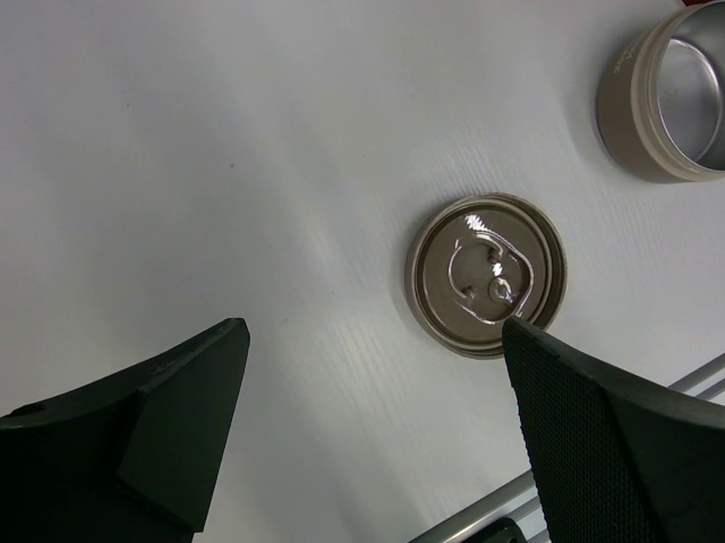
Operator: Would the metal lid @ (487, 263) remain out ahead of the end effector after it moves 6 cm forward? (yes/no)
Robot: yes
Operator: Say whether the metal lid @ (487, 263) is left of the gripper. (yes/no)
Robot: no
